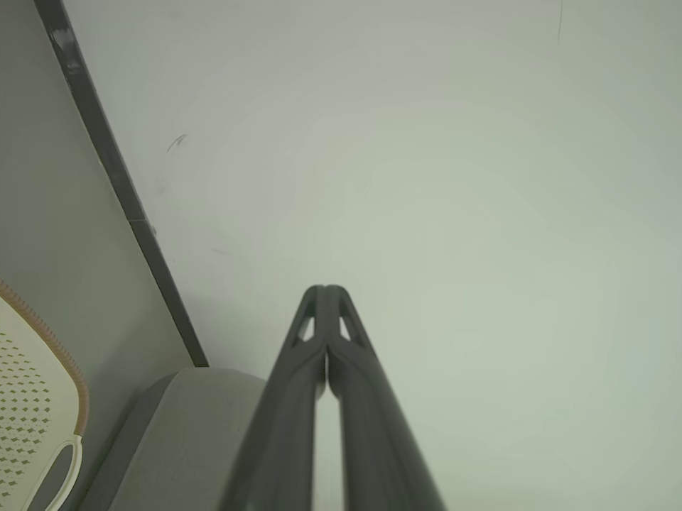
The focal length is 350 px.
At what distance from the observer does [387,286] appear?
88.3 centimetres

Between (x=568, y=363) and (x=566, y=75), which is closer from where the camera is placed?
(x=566, y=75)

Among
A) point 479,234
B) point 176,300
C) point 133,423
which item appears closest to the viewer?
point 133,423

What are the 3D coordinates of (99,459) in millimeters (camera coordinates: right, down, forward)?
(-462, 393, 639)

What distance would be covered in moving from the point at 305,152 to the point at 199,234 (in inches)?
12.95

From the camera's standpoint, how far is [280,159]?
712 mm

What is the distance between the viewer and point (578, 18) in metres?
0.561

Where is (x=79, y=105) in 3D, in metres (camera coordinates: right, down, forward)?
(-0.514, -0.296, 0.640)

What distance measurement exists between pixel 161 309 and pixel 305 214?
1.637 ft

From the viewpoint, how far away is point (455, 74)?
621 mm

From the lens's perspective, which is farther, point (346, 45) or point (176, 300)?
point (176, 300)

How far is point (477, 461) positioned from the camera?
4.336ft

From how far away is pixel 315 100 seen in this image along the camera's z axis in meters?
0.649

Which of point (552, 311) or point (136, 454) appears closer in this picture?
point (136, 454)

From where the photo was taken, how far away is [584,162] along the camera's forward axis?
69.4cm

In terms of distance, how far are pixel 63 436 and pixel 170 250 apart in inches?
19.13

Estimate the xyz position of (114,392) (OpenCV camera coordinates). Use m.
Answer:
(-0.496, 0.301, 0.739)

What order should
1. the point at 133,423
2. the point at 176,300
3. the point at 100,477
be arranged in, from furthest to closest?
the point at 176,300 → the point at 133,423 → the point at 100,477

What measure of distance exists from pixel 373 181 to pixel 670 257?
0.725 metres

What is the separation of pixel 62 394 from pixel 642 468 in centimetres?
185.2

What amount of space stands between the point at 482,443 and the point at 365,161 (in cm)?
111.9

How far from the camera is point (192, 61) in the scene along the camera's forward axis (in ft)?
2.004

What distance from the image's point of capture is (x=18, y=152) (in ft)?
1.707
